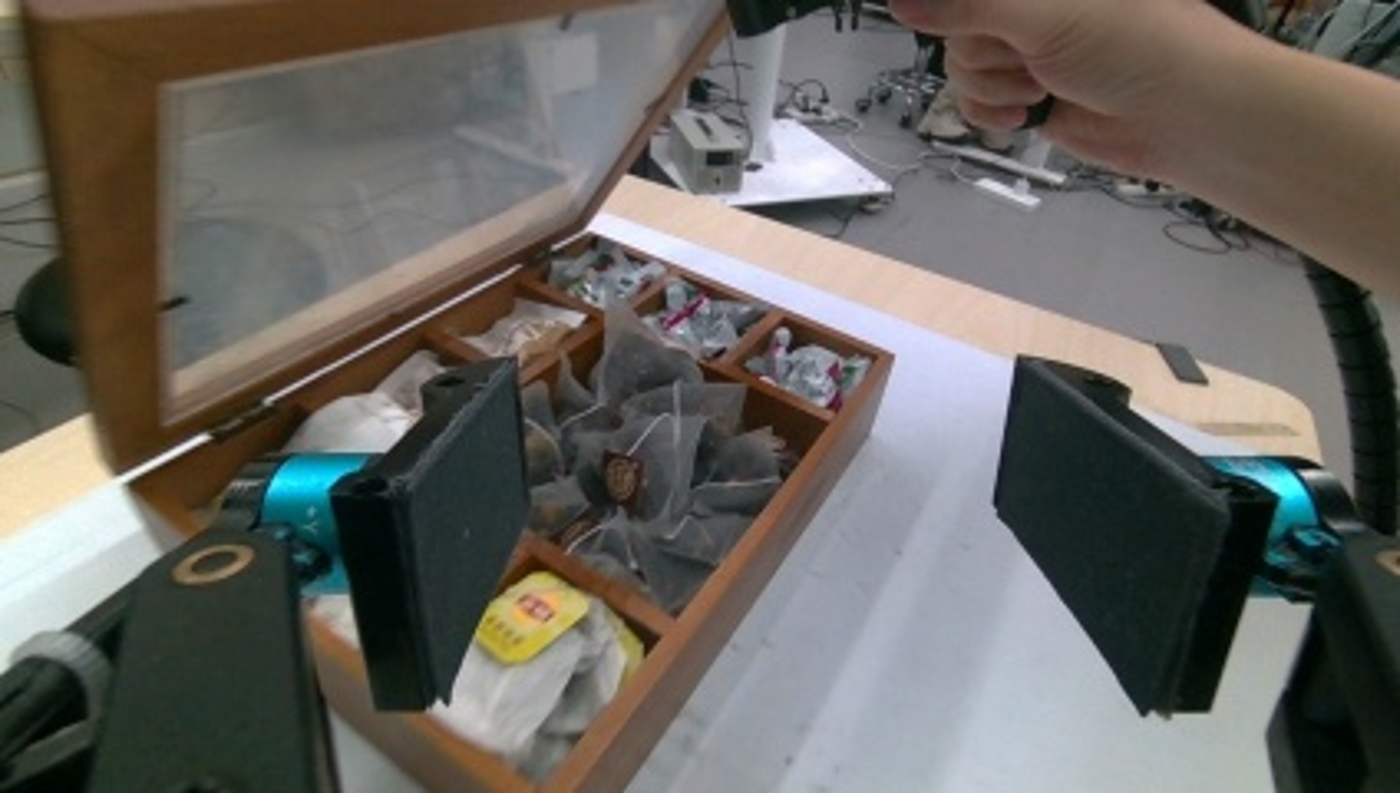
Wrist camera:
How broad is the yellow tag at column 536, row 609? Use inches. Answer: 1.2 in
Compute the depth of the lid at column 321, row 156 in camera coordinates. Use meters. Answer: 0.190 m
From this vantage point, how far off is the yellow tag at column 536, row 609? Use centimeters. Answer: 22.4 cm
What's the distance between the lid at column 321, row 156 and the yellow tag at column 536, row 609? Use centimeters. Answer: 14.4 cm
